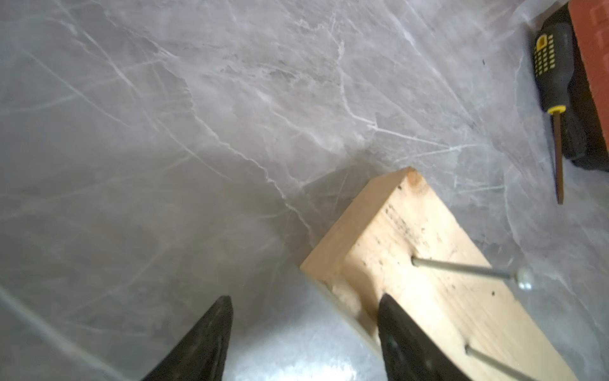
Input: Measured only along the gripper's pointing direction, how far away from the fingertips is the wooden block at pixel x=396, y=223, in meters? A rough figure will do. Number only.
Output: 0.03
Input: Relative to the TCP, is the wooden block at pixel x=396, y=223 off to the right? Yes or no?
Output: yes
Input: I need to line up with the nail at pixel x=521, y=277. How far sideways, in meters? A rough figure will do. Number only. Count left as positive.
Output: -0.07
